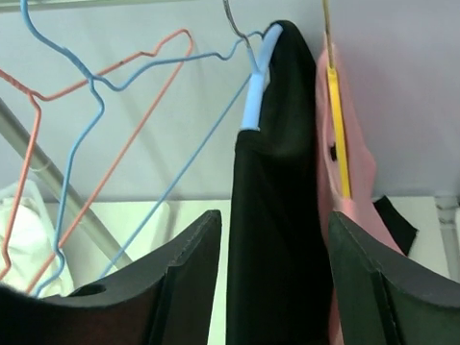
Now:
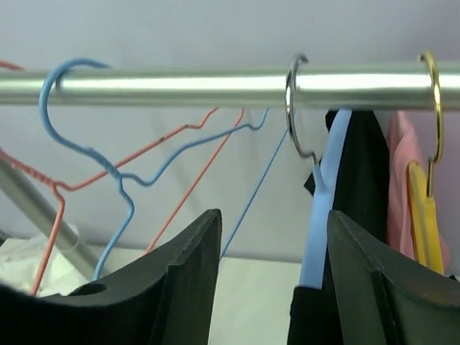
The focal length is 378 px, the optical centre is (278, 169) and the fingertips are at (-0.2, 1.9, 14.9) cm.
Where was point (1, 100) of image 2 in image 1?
out of view
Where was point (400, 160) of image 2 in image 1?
[321, 65]
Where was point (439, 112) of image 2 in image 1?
out of view
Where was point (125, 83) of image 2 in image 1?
out of view
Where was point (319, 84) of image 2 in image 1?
out of view
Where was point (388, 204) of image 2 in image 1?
[315, 113]
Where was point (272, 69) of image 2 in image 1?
out of view
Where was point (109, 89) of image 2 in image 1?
out of view
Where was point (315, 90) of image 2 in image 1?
out of view
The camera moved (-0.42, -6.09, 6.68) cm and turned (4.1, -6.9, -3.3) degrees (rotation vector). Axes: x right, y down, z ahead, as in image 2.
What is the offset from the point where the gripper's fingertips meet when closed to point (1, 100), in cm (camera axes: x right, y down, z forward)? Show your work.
Same point in image 1: out of view, so can't triangulate
Depth ≈ 21.4 cm
Right of the camera ≈ -15.9 cm
Down from the camera ≈ -4.0 cm
Offset = (right, down, depth) - fingertips = (-15.9, -4.0, 21.4) - (-0.2, 1.9, 14.9) = (-15.7, -5.9, 6.5) cm
Between the fingers? no
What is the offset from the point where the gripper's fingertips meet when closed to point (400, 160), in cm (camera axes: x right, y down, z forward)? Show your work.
Same point in image 1: (321, 65)
Lens distortion: small
With the camera's turn undone = (321, 65) rotated by (-4.1, 6.9, 3.3) degrees = (372, 96)
Parallax in y = 96 - 160 = -64 px
Pixels from centre = 96 - 169 = -73 px
Depth = (focal length · move down - pixels from centre · move ahead) / parallax = (378 · (-6.09) - (-73) · 6.68) / (-64) = (-2302.02 - (-487.64)) / (-64) = -1814.38 / (-64) = 28.3 cm
Right of the camera = (x - centre x) · depth / focal length = (400 - 278) · 28.3 / 378 = 9.1 cm
Down from the camera = (y - centre y) · depth / focal length = (160 - 169) · 28.3 / 378 = -0.7 cm
Offset = (right, down, depth) - fingertips = (9.1, -0.7, 28.3) - (-0.2, 1.9, 14.9) = (9.3, -2.6, 13.4) cm
Between the fingers? no
